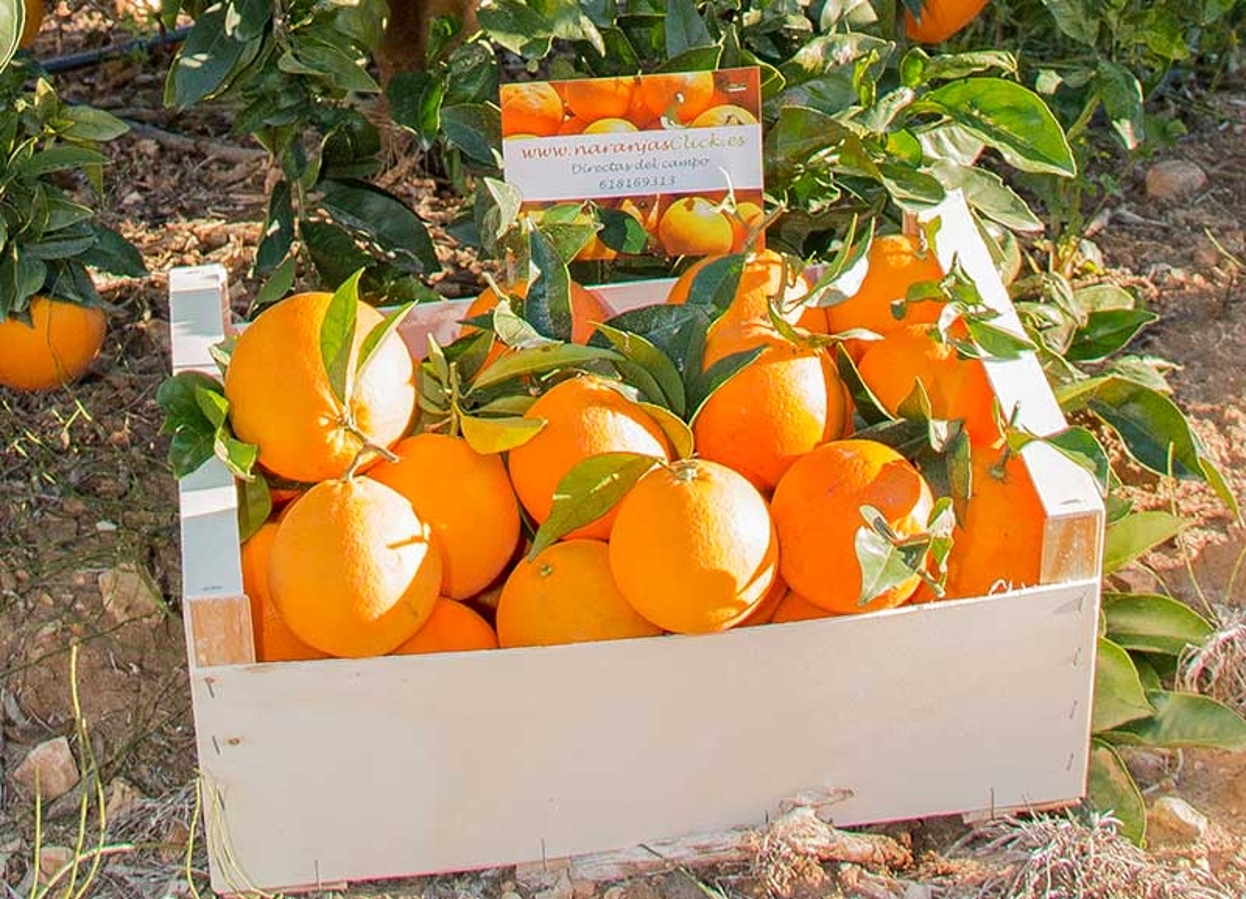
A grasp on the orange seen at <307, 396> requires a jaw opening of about 0.1 m.
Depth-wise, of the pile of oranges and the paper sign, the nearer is the pile of oranges.
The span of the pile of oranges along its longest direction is 0.4 m.
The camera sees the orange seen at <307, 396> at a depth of 1.2 m.
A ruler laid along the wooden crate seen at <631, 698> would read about 0.4 m.
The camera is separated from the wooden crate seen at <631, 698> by 1.2 m.
